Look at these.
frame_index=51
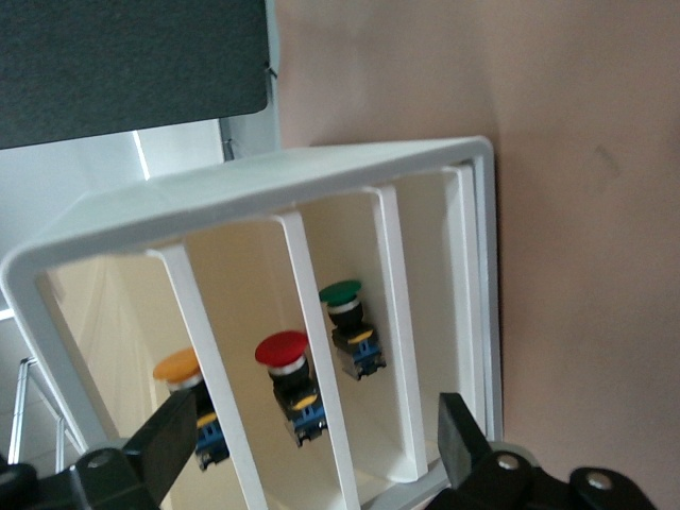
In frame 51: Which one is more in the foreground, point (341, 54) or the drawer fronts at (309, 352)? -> I'd say the drawer fronts at (309, 352).
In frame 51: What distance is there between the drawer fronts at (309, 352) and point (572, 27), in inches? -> About 10 inches apart.
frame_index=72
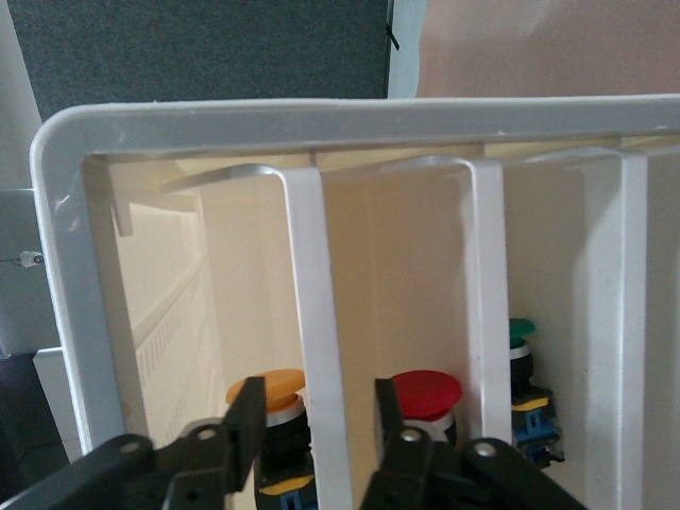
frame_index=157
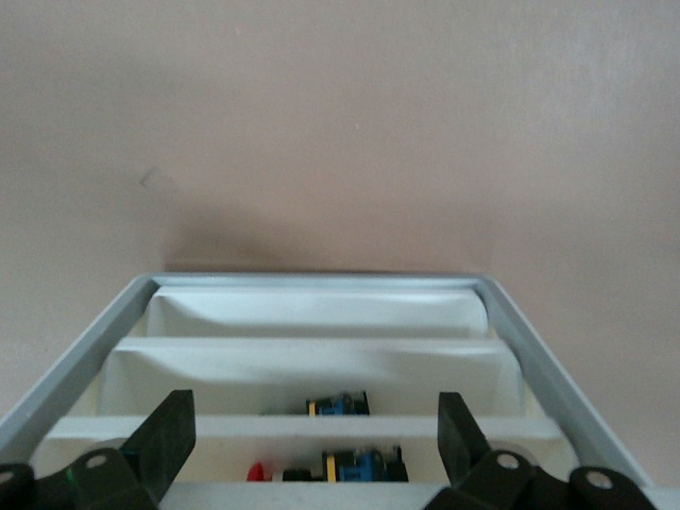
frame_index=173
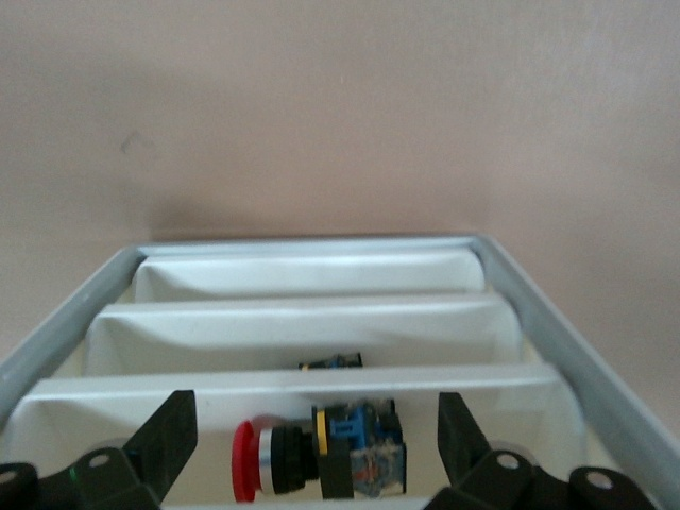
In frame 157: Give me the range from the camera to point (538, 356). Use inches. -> 9 inches or so.
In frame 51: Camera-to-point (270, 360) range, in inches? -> 11 inches from the camera.
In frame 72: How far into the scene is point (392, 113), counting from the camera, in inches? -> I'd say 5 inches.
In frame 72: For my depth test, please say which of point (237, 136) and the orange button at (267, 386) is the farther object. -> The orange button at (267, 386), it's more distant.
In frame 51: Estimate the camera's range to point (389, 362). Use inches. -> Estimated at 13 inches.
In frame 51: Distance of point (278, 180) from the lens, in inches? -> The depth is 10 inches.
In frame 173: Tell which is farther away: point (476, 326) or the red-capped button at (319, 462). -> I think point (476, 326).
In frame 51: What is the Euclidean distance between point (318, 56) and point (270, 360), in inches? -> They're about 15 inches apart.
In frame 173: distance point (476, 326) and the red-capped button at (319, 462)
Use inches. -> I get 5 inches.
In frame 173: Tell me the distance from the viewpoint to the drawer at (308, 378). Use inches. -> Somewhere near 8 inches.
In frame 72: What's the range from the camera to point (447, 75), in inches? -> Roughly 19 inches from the viewpoint.
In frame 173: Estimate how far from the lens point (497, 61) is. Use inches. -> 11 inches from the camera.
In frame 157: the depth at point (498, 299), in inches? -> Roughly 12 inches.
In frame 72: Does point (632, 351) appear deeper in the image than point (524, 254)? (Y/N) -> N
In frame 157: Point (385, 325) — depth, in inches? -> 13 inches.
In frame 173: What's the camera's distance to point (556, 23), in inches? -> 10 inches.
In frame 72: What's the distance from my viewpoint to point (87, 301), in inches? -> 4 inches from the camera.
